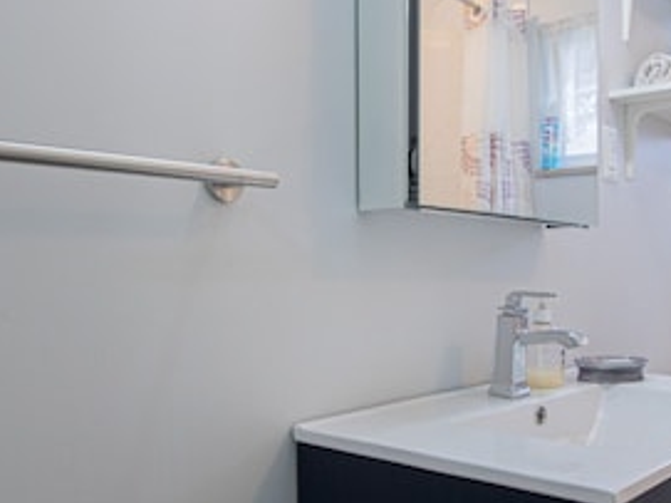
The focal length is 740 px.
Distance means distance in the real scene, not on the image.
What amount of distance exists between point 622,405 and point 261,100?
833 millimetres

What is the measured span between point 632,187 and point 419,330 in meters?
0.92

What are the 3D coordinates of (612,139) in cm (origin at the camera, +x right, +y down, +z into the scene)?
(68, -27, 174)

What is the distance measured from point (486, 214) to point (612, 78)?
0.71 m

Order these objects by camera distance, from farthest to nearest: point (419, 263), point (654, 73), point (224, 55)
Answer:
point (654, 73), point (419, 263), point (224, 55)

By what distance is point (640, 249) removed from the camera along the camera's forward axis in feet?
6.14

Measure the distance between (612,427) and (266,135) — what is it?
74 centimetres

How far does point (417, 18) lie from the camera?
1129 millimetres

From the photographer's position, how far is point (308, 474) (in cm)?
103

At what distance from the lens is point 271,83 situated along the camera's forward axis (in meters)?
1.05

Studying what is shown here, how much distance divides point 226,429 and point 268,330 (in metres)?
0.14

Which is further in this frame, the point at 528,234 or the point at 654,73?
the point at 654,73

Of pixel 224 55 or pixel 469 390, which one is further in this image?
pixel 469 390

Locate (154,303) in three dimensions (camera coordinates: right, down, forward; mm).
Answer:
(-207, 63, 925)

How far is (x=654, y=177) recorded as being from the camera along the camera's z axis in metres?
1.94

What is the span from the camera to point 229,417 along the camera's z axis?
3.24 ft

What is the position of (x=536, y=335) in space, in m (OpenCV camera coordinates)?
(0.35, 0.15, 1.25)

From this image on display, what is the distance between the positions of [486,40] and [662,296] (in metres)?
1.06

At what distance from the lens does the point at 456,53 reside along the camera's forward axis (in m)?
1.24

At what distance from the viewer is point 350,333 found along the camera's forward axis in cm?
113

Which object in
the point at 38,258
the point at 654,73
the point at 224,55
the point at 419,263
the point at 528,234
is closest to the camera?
the point at 38,258

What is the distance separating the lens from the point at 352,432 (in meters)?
0.99

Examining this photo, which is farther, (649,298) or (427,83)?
(649,298)
